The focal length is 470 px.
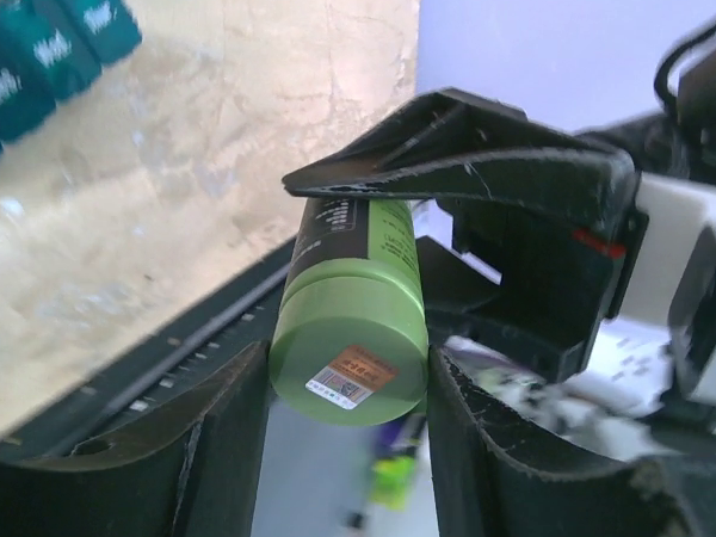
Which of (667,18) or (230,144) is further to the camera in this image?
(667,18)

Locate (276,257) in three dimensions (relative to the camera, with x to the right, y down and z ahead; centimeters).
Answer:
(-7.4, -1.0, 42.6)

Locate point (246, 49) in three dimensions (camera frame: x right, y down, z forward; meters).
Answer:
(-0.079, -0.155, 0.330)

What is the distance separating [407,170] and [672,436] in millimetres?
397

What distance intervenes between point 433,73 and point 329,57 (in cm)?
27.9

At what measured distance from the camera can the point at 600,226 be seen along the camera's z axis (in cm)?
15.3

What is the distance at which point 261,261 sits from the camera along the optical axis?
40.8cm

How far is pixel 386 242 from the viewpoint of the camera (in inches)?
6.24

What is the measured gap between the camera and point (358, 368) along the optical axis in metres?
0.14

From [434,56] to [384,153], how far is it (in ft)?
1.73

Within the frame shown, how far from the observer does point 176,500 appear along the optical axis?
7.3cm

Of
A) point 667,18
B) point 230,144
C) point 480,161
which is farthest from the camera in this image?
point 667,18

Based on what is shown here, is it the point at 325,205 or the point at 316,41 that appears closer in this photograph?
the point at 325,205

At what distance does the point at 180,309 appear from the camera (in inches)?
13.08

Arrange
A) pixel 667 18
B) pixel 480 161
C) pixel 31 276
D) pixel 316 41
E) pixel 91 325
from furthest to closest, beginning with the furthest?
pixel 667 18, pixel 316 41, pixel 91 325, pixel 31 276, pixel 480 161

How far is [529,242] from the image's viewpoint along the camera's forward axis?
0.19 m

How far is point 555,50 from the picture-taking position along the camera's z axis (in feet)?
1.90

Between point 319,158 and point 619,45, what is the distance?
1.314 ft

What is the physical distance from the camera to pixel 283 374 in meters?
0.14

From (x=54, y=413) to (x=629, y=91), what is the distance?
664 millimetres

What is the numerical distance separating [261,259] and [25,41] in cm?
23.9

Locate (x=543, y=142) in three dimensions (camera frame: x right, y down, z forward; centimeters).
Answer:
(6.5, -4.4, 16.0)

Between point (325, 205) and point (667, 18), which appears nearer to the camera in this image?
point (325, 205)
